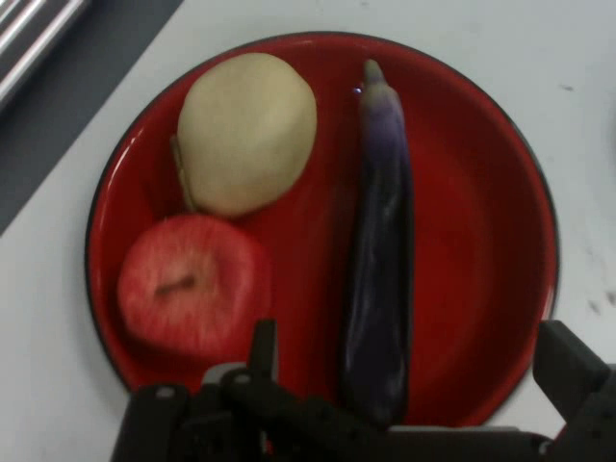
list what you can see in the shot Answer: A red plate holding an eggplant, a red apple and a pale yellowish round fruit or vegetable, with black gripper parts in front.
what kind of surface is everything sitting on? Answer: A whitish tabletop.
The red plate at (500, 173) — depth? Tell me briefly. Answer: Roughly 32.2 cm.
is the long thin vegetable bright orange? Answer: No, it's dark purple.
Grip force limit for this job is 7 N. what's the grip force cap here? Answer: 7 N
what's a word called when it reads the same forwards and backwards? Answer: It's called a palindrome.
